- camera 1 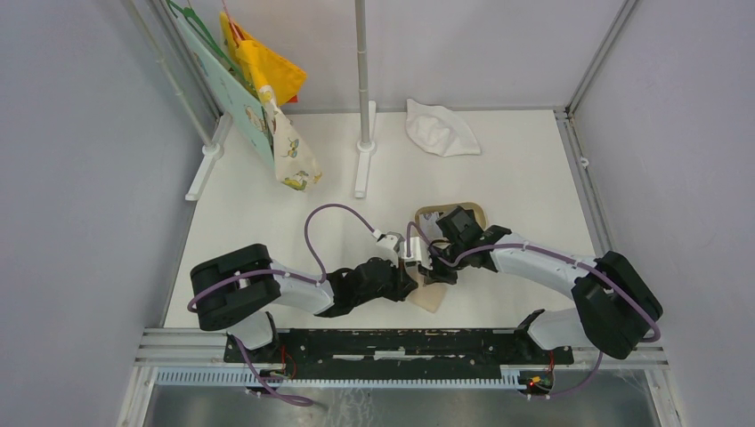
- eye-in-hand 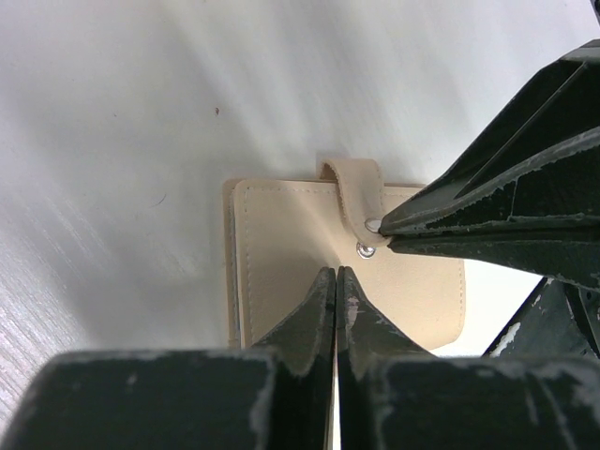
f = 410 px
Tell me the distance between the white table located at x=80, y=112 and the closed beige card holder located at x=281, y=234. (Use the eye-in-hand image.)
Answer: roughly 7.3 centimetres
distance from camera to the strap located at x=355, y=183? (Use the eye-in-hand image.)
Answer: roughly 16.1 centimetres
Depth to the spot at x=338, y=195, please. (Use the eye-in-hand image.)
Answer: roughly 15.8 centimetres
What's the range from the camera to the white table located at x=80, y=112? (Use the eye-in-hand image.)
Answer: roughly 13.0 centimetres
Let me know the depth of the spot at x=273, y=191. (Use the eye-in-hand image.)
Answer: roughly 14.7 centimetres
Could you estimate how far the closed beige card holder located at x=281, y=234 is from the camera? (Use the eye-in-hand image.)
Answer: roughly 14.8 centimetres
